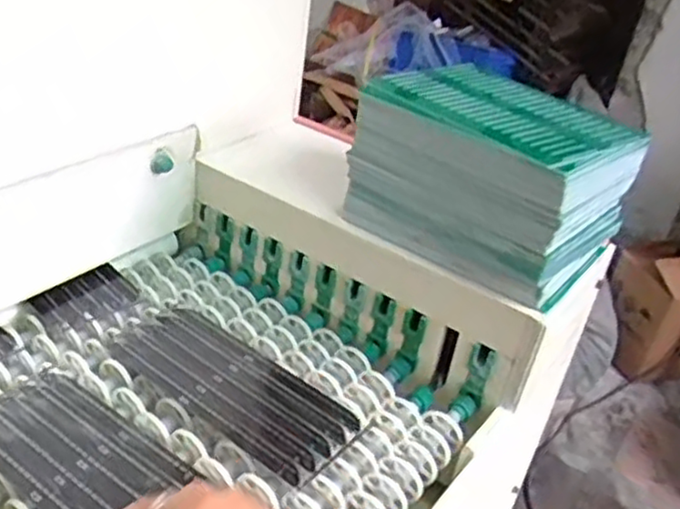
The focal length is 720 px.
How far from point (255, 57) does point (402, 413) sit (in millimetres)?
464

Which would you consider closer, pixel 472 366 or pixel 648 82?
pixel 472 366

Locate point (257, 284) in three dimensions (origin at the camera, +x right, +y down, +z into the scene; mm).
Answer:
(-93, 33, 802)

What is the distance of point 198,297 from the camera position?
2.443 feet

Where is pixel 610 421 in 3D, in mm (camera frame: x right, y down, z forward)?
(731, 453, 1996)

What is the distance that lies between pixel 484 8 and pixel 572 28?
13.23 inches

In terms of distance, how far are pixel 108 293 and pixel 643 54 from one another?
1.803 metres

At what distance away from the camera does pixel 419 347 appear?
27.60 inches

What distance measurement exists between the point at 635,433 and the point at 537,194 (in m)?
1.587

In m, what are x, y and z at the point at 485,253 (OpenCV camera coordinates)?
(0.125, -0.001, 0.625)

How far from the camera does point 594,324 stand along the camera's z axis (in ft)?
6.809

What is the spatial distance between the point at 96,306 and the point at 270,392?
0.204 metres

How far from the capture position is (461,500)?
0.899m

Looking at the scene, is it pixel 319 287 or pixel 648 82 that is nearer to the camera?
pixel 319 287

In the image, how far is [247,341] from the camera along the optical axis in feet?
2.289

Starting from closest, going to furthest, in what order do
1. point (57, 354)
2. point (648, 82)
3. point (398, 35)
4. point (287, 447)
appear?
point (287, 447) → point (57, 354) → point (648, 82) → point (398, 35)

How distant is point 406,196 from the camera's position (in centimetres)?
66.0

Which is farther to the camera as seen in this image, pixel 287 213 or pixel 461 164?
pixel 287 213

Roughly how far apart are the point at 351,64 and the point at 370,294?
2000 mm

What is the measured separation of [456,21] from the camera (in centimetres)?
248.9

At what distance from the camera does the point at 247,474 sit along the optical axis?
0.550 m

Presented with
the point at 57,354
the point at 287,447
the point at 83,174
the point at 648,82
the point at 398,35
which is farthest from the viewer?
the point at 398,35

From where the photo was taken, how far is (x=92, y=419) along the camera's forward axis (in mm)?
564
